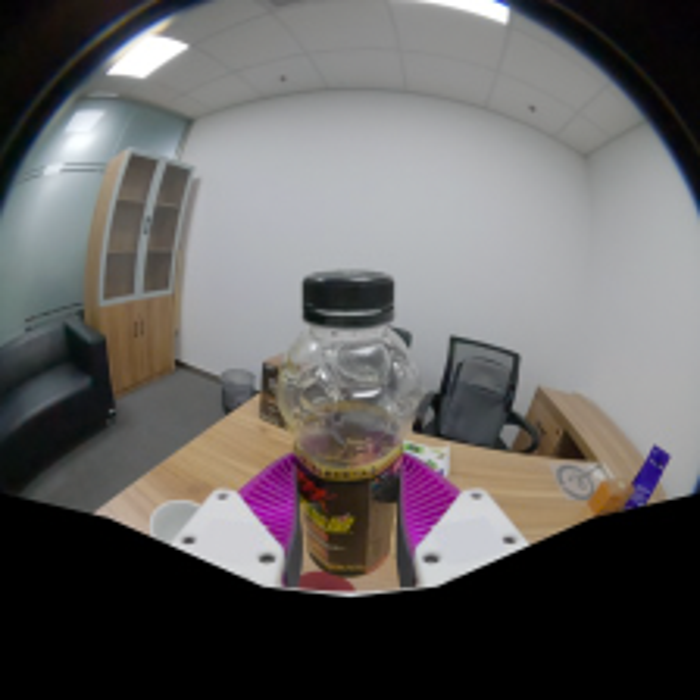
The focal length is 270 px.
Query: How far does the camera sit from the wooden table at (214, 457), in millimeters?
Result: The camera is 449 mm from the wooden table at (214, 457).
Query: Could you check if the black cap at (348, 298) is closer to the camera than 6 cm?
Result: no
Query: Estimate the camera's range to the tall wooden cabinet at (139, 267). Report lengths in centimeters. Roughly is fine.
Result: It's 153 cm away.
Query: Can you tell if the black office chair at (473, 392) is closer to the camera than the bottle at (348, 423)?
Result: no
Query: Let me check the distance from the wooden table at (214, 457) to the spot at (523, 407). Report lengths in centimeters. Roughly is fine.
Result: roughly 187 cm
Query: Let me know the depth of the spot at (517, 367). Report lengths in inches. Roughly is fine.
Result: Around 50 in.
